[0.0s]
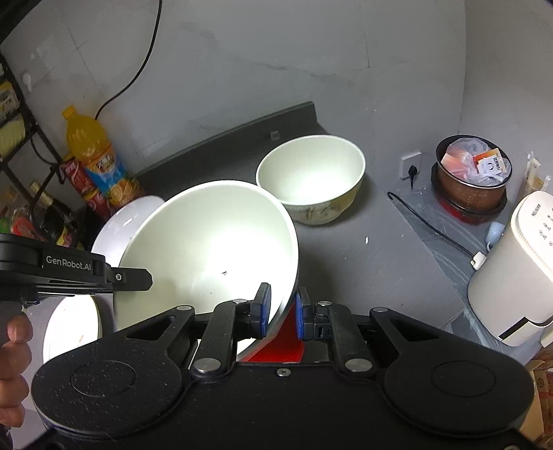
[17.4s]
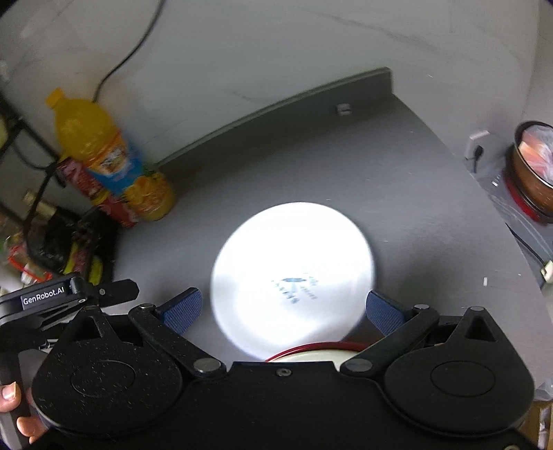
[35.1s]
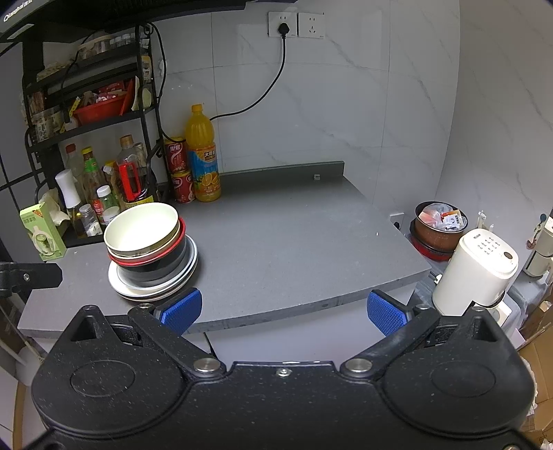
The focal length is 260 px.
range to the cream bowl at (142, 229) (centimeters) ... 44.6
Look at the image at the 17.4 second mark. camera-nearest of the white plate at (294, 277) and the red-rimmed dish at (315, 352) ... red-rimmed dish
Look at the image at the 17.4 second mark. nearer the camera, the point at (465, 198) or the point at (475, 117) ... point at (465, 198)
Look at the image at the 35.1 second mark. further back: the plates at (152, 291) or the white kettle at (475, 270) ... white kettle
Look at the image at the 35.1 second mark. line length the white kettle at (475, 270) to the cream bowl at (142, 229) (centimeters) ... 76.6
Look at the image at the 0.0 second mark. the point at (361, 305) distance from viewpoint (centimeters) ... 26.7
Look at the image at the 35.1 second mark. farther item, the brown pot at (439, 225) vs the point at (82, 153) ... brown pot at (439, 225)
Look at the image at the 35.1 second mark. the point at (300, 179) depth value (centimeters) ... 81.7
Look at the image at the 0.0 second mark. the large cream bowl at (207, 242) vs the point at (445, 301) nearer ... large cream bowl at (207, 242)
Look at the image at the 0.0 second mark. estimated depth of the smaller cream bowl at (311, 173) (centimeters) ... 38.9
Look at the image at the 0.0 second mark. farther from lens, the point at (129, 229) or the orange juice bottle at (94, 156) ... point at (129, 229)
